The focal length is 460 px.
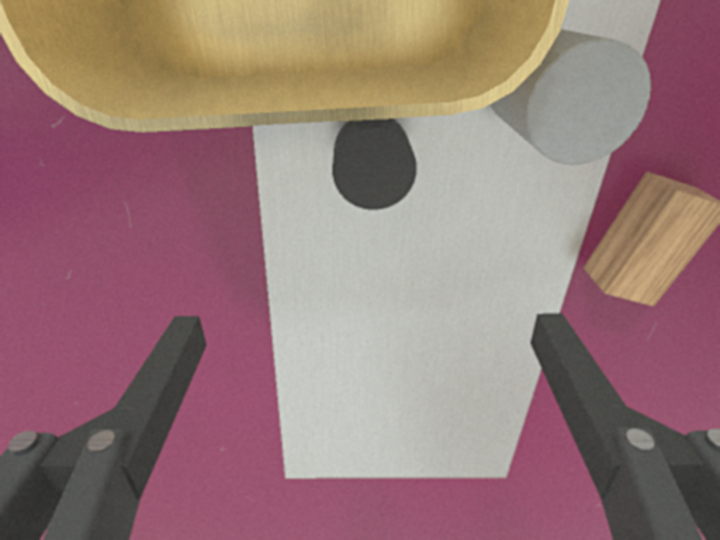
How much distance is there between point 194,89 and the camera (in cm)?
20.5

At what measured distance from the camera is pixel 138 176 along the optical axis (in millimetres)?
264

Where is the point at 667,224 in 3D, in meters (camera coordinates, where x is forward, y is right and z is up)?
(0.255, 0.172, 0.026)

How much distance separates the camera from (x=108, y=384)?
1.151 feet

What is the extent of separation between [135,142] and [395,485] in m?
0.36

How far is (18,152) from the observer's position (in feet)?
0.84

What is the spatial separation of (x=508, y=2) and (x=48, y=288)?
31.6 cm

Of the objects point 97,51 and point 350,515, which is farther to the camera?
point 350,515

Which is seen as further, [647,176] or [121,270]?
[121,270]

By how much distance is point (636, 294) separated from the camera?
0.28 meters

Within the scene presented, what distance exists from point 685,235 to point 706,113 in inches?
2.67

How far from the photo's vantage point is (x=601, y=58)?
0.17 meters

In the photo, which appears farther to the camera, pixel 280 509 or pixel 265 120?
pixel 280 509

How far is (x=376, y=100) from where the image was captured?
0.17 m

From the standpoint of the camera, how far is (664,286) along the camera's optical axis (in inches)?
10.92

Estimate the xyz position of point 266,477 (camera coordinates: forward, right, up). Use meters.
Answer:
(0.416, -0.085, -0.189)
